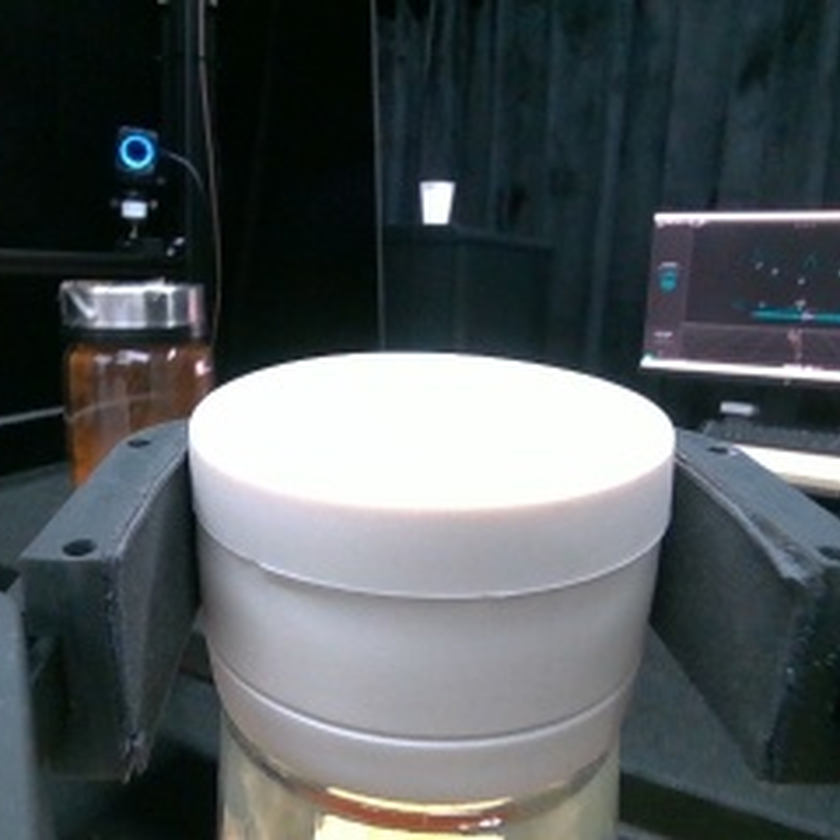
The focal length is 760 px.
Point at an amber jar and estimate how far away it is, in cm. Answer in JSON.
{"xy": [138, 362], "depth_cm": 25.0}
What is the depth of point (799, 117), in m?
1.550
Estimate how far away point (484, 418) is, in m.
0.083
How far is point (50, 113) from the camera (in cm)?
123.2
